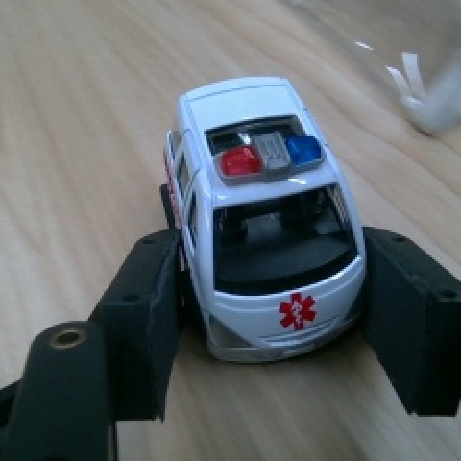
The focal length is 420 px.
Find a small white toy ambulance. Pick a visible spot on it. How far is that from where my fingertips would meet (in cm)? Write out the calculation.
Where the fingertips would meet: at (268, 262), depth ≈ 11.2 cm
Small white toy ambulance: at (262, 206), depth ≈ 8.3 cm
Ahead = object depth - fingertip depth = 8.3 - 11.2 = -2.9 cm
Right of the fingertips ≈ -0.4 cm
Down from the fingertips ≈ -1.3 cm
Distance = sqrt(ahead^2 + right^2 + down^2) = sqrt((-2.9)^2 + (-0.4)^2 + (-1.3)^2) = 3.2 cm
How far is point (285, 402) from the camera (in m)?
0.098
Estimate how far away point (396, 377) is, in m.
0.077
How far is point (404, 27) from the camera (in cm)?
17.3
